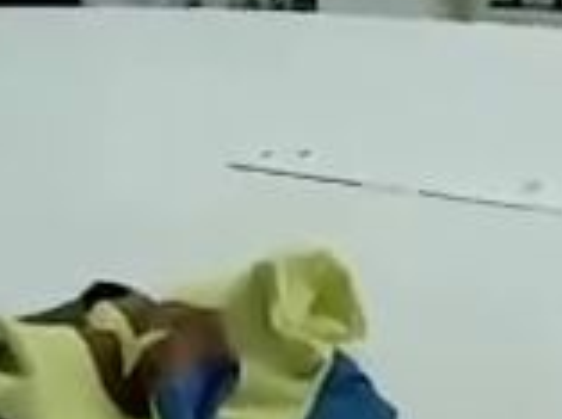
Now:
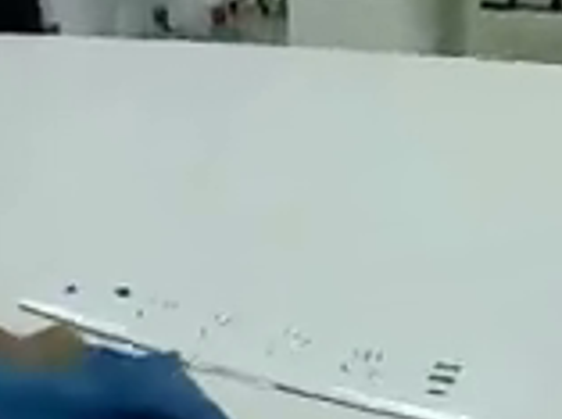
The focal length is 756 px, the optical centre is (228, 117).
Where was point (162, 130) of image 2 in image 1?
[278, 67]
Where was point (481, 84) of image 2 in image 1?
[517, 39]
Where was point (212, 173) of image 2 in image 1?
[331, 91]
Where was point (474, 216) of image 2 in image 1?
[530, 113]
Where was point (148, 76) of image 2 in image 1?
[245, 34]
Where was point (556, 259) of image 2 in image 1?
out of view
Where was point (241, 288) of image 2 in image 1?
[383, 150]
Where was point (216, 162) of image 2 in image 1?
[331, 85]
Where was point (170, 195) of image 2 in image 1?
[305, 104]
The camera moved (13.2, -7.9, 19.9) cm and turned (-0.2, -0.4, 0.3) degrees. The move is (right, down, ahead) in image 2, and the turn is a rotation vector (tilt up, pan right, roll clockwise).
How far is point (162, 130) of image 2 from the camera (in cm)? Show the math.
Same point in image 1: (278, 67)
Lens distortion: small
Without the rotation = (278, 67) rotated by (0.2, 0.4, -0.3) degrees = (283, 64)
Disparity in x = 283 − 162 = 121 px
Pixels from centre = 283 − 228 = 55 px
Depth = (focal length × move right − pixels from centre × move ahead) ÷ disparity = (756 × 13.2 − 55 × 19.9) ÷ 121 = (9979.2 − 1094.5) ÷ 121 = 8884.7 ÷ 121 = 73.4 cm
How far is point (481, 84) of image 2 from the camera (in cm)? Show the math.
Same point in image 1: (517, 39)
Lens distortion: too large to triangulate
Depth ≈ 79.5 cm
